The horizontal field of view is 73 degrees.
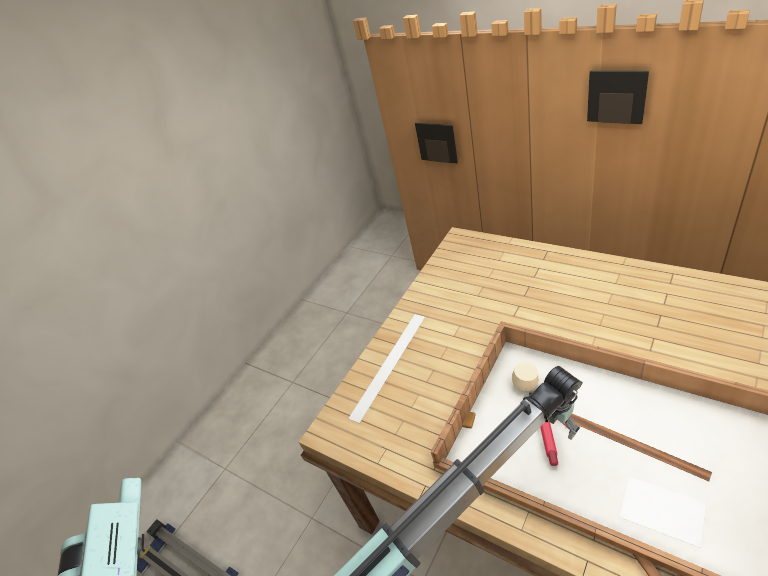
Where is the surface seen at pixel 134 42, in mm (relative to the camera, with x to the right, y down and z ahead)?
(-1091, -1073, 2270)

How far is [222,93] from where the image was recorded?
2.710 meters

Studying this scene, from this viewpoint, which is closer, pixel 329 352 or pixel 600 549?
pixel 600 549

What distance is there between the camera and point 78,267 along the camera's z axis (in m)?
2.277

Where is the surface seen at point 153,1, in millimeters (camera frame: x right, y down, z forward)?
(-1022, -1270, 2301)

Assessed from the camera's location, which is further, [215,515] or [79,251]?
[215,515]

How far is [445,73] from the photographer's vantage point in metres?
2.460

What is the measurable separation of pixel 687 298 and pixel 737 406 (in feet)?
1.587

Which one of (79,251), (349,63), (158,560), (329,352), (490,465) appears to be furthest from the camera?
(349,63)

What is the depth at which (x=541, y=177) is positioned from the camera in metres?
2.578

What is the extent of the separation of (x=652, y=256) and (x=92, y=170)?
2624 millimetres

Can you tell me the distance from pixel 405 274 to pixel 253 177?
1.199 metres

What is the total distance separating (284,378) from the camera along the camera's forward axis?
3130 mm

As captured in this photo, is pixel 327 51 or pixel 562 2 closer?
pixel 562 2

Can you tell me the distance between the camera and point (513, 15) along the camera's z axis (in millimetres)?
2690

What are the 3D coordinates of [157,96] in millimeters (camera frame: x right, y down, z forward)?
(-1053, -890, 2413)

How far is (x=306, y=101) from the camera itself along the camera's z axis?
3246 millimetres

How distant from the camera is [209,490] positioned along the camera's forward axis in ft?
8.816

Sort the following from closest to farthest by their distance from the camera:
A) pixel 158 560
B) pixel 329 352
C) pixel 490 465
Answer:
pixel 490 465 → pixel 158 560 → pixel 329 352

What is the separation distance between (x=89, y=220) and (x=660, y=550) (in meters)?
2.419

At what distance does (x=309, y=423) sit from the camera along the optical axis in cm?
285.4

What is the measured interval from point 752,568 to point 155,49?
2.858 m

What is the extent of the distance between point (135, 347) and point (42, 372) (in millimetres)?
431
